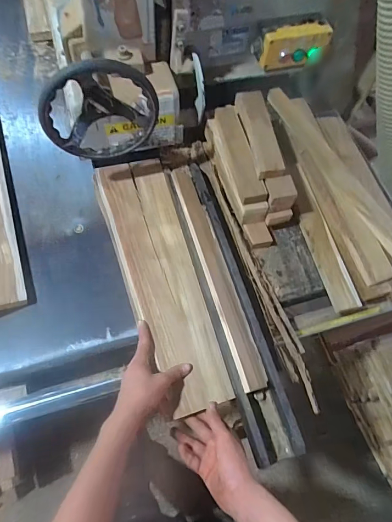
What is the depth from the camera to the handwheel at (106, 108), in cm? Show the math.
Edge pixels: (37, 109), (159, 109)
Actual span across the view ≈ 20.7 cm
Apparent span = 159 − 37 = 122 px
Focal length ≈ 350 px
Depth = focal length × actual span / apparent span = 350 × 20.7 / 122 = 59.4 cm
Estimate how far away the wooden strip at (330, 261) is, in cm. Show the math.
Edge pixels: (307, 212), (350, 311)
Actual span across the view ≈ 22.1 cm
Apparent span = √((350 − 307)² + (311 − 212)²) = 108 px
Depth = focal length × actual span / apparent span = 350 × 22.1 / 108 = 71.6 cm
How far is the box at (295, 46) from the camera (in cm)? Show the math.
Edge pixels: (261, 51), (331, 38)
Actual span across the view ≈ 15.6 cm
Apparent span = √((331 − 261)² + (51 − 38)²) = 71 px
Depth = focal length × actual span / apparent span = 350 × 15.6 / 71 = 76.9 cm
